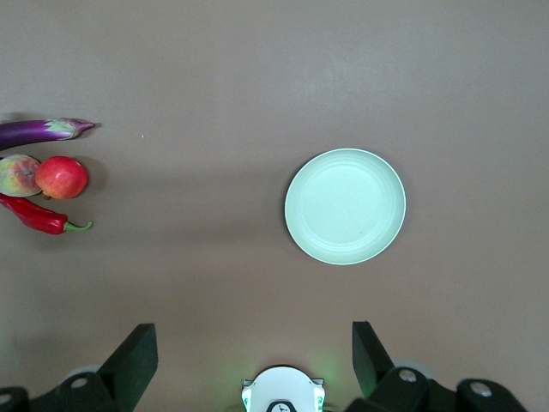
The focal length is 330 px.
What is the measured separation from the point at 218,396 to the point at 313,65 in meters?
0.746

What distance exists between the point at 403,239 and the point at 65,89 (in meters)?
0.698

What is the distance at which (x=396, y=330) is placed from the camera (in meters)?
0.711

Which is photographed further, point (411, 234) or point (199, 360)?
point (199, 360)

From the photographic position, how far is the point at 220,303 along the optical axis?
2.318ft

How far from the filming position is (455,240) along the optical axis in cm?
65.5

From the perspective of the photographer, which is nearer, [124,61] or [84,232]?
[124,61]

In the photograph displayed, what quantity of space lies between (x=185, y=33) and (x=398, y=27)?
0.365 metres

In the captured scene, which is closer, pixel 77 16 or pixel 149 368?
pixel 149 368

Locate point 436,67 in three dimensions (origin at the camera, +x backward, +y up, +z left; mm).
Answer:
(-573, 244, -278)

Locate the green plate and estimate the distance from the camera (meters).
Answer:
[345,207], 0.639 meters

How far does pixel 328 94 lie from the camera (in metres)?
0.591

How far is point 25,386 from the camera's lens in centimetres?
77.7

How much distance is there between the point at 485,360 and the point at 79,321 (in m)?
0.902

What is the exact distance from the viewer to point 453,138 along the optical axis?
0.604 meters

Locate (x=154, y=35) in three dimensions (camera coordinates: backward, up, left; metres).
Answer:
(-0.574, 0.299, 0.212)

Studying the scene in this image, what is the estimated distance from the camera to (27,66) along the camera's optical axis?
593 millimetres

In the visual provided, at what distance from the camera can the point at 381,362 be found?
11.4cm
